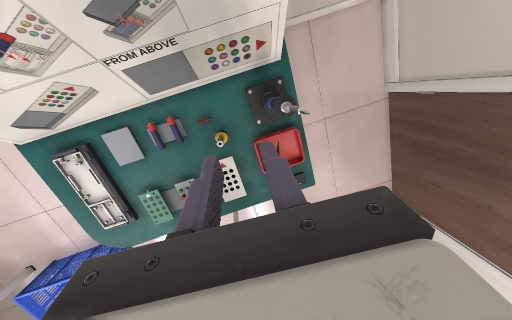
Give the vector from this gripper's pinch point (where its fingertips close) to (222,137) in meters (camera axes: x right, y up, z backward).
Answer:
(-0.041, 0.035, -0.146)

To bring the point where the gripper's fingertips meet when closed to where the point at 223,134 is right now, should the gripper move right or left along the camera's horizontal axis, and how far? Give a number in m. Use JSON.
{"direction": "left", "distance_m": 0.042}

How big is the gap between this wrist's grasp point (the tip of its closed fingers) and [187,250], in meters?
0.097

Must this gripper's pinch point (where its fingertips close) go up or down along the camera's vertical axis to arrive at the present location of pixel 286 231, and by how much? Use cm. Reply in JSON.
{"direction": "down", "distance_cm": 2.2}

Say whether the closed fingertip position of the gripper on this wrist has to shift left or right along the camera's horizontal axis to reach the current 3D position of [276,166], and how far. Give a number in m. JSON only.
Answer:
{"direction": "right", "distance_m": 0.024}

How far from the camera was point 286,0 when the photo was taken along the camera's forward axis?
20.0cm

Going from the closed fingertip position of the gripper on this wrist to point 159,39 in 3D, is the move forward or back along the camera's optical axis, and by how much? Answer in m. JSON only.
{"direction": "forward", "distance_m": 0.044}

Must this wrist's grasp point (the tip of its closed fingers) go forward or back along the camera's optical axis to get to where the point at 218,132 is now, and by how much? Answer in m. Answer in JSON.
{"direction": "forward", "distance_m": 0.157}

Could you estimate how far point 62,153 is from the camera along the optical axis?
0.952 feet

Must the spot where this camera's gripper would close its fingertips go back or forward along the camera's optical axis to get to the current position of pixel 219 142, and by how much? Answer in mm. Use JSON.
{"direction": "forward", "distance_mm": 124}

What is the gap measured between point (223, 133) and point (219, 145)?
4.0 cm

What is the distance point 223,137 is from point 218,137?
0.011 m

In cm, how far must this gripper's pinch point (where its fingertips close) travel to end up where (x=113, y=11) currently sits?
16.5

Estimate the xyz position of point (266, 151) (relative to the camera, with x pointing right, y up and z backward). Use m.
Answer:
(0.007, 0.006, -0.131)

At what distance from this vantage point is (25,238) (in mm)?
1200

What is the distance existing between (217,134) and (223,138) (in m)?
0.018

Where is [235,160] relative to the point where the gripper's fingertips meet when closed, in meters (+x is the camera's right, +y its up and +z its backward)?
(-0.026, -0.001, -0.193)

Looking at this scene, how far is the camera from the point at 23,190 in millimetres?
1098

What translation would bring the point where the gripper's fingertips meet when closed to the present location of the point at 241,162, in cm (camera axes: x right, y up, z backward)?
(-1.5, -0.5, -19.6)

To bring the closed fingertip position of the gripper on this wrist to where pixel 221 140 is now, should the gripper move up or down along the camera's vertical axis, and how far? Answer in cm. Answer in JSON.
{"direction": "up", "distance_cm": 2.8}
